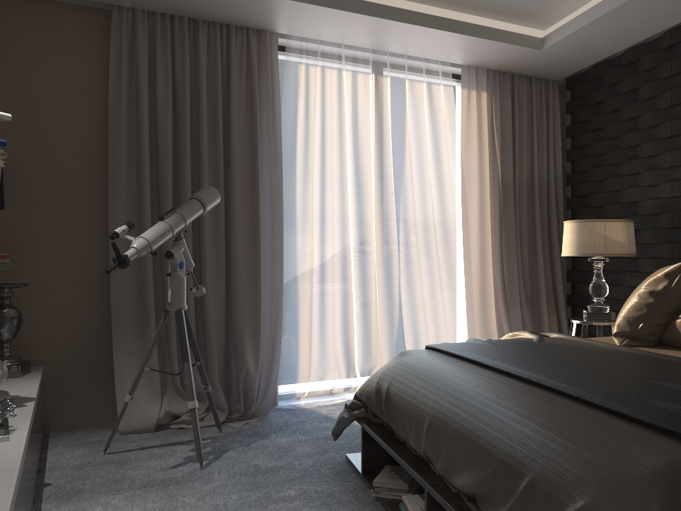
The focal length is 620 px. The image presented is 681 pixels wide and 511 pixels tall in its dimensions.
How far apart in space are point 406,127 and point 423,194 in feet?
1.69

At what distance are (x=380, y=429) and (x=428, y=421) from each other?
60cm

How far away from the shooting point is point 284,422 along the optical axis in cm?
385

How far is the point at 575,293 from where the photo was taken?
494 centimetres

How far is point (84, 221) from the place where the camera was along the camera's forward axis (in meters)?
3.85

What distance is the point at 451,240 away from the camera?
4754 millimetres

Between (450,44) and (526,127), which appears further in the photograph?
(526,127)

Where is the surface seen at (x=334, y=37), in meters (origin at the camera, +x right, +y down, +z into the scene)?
(-0.03, -1.48, 4.26)

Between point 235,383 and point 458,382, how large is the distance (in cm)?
216

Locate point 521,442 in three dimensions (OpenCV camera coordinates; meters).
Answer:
(0.48, 0.50, 1.64)

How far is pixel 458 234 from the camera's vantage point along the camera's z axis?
4786 mm

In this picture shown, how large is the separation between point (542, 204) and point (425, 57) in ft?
5.05

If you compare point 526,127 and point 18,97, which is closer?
point 18,97

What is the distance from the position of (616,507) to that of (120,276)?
3.18 meters

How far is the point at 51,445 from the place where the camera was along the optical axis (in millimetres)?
3518

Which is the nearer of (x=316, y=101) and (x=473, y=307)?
(x=316, y=101)

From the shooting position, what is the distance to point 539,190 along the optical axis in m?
5.06

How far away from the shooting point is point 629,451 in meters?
1.38

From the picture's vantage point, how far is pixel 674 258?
12.7 ft

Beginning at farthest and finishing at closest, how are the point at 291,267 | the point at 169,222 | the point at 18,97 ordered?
the point at 291,267 → the point at 18,97 → the point at 169,222

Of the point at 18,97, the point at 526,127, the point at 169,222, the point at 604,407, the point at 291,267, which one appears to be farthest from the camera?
the point at 526,127

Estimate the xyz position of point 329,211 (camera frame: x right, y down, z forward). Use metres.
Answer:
(-0.08, -0.30, 4.34)

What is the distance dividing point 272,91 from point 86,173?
1.25m
